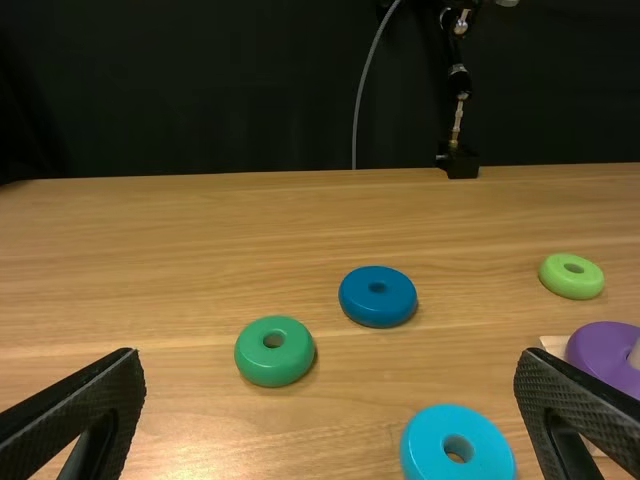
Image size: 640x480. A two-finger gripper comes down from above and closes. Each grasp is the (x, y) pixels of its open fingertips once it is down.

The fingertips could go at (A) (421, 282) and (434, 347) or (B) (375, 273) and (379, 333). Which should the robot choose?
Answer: B

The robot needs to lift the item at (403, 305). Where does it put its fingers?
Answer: [[328, 294], [427, 306]]

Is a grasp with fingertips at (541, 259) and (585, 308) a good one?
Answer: Yes

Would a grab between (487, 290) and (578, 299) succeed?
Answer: No

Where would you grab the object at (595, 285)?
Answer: [[527, 267], [614, 297]]

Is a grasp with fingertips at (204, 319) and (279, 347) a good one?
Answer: No

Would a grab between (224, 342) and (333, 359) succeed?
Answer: Yes

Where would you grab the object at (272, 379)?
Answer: [[221, 363], [327, 350]]

